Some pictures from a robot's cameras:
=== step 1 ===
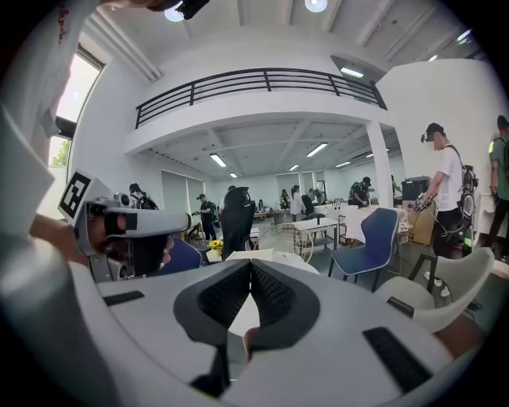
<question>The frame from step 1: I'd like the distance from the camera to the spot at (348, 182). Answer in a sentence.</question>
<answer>From the look of it, the spot at (348, 182) is 4.90 metres from the camera.</answer>
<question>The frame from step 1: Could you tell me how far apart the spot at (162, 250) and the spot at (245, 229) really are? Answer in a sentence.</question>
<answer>The direct distance between the spot at (162, 250) and the spot at (245, 229) works out to 1.05 metres.</answer>
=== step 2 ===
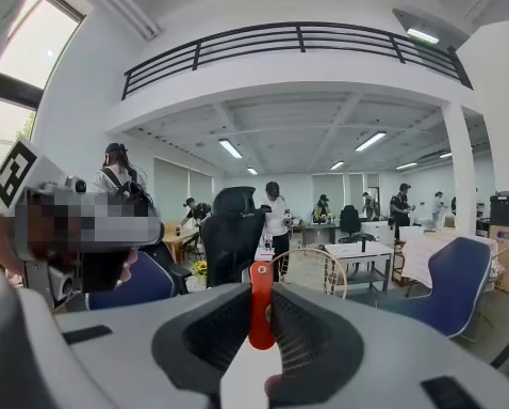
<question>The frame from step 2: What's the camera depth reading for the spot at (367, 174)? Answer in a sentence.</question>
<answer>From the look of it, the spot at (367, 174) is 4.52 metres from the camera.</answer>
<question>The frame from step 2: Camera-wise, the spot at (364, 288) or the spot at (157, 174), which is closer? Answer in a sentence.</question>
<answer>When the spot at (364, 288) and the spot at (157, 174) are compared by distance to the camera, the closer is the spot at (364, 288).</answer>
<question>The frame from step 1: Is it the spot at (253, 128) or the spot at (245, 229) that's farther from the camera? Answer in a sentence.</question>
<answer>Seen from the camera, of the spot at (253, 128) and the spot at (245, 229) the further one is the spot at (253, 128).</answer>
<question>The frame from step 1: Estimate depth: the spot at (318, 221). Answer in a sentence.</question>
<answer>Seen from the camera, the spot at (318, 221) lies at a depth of 1.78 metres.</answer>
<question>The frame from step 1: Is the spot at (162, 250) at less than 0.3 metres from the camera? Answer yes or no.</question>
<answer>yes</answer>
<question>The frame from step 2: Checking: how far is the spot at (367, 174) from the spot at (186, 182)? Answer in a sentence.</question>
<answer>The distance from the spot at (367, 174) to the spot at (186, 182) is 5.79 metres.</answer>
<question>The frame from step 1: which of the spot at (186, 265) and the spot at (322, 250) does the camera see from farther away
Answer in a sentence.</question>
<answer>As for the spot at (186, 265) and the spot at (322, 250), the farther away is the spot at (322, 250).</answer>
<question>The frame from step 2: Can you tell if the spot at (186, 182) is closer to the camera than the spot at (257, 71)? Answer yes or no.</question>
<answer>no</answer>
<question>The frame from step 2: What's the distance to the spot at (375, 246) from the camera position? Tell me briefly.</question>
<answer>The spot at (375, 246) is at a depth of 1.57 metres.</answer>
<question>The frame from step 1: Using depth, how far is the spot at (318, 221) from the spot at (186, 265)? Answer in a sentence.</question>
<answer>The straight-line distance between the spot at (318, 221) and the spot at (186, 265) is 1.86 metres.</answer>
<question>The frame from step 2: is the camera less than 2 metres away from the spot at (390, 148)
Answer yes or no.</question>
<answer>no</answer>
